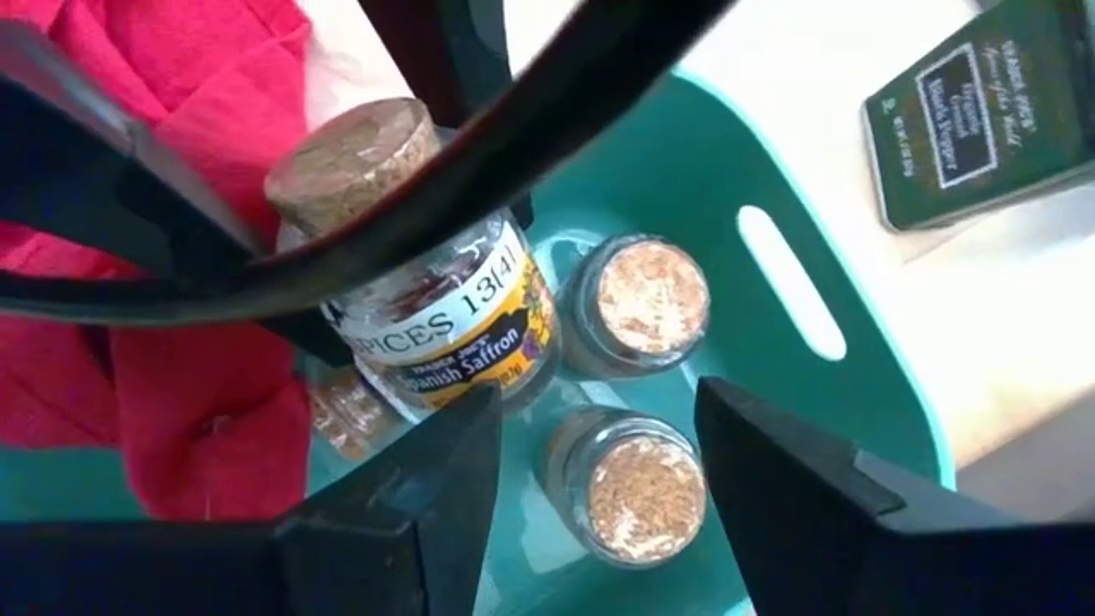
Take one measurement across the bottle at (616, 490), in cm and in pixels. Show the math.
Actual span ≈ 3.7 cm
Edge pixels: (575, 533), (676, 431)
Apparent span = √((676 - 575)² + (533 - 431)²) = 144 px
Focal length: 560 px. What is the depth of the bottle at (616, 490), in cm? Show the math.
Distance from the camera = focal length × actual span / apparent span = 560 × 3.7 / 144 = 14.4 cm
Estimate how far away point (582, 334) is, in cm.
15.4
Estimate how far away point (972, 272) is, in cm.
22.3
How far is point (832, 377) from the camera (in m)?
0.151
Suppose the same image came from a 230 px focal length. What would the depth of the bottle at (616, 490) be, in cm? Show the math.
Distance from the camera = focal length × actual span / apparent span = 230 × 3.7 / 144 = 5.9 cm
